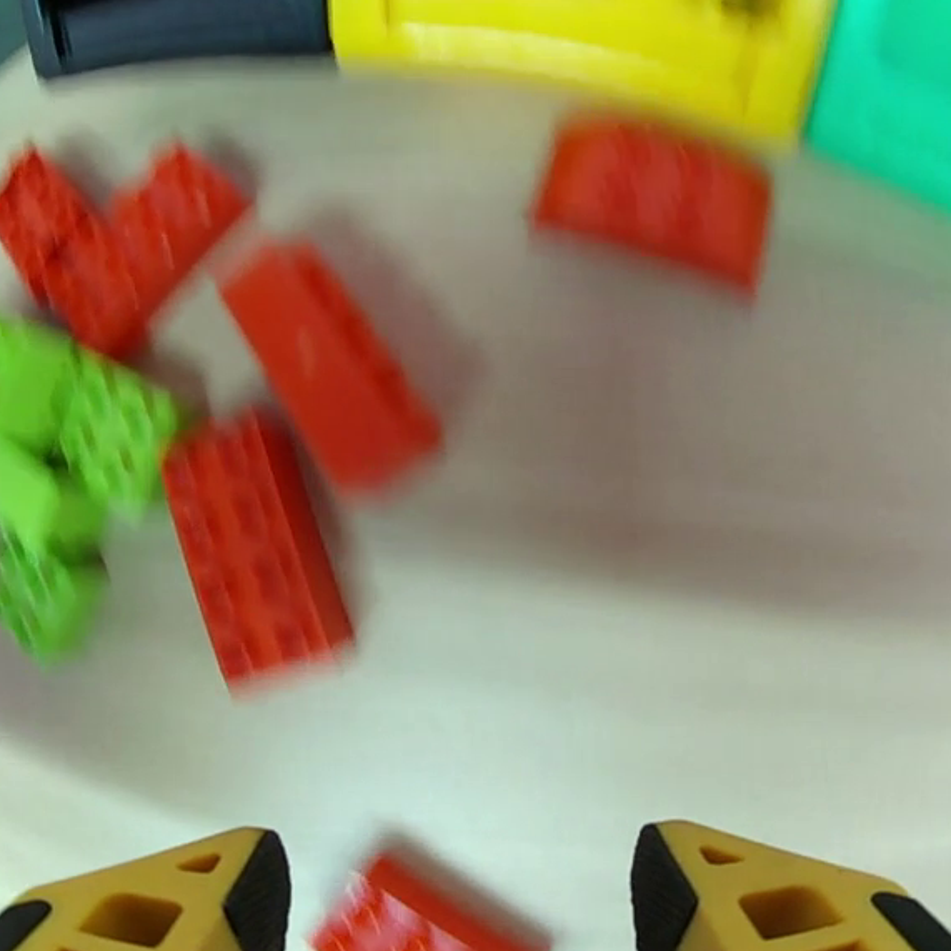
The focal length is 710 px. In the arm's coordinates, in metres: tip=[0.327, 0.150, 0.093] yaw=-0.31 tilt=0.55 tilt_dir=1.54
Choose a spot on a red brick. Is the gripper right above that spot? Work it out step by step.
Red brick: pixel (428, 943)
Where the gripper would land: (513, 721)
Gap right in the image ≈ -0.020 m
Gap up in the image ≈ -0.061 m
Image right, in the arm's axes = (cos(yaw), sin(yaw)) = (cos(-0.31), sin(-0.31)) = (0.952, -0.305)
Image up, in the arm's axes = (-sin(yaw), cos(yaw)) = (0.305, 0.952)
Move = gap right × image right + gap up × image up = -0.020 × (0.952, -0.305) + (-0.061) × (0.305, 0.952) = (-0.038, -0.052) m
New position = tip + move = (0.327, 0.150) + (-0.038, -0.052) = (0.289, 0.098) m
Distance to move = √((-0.038)² + (-0.052)²) = 0.064 m
Lined up (within 0.02 m)? 0.064 ≥ 0.02, so no
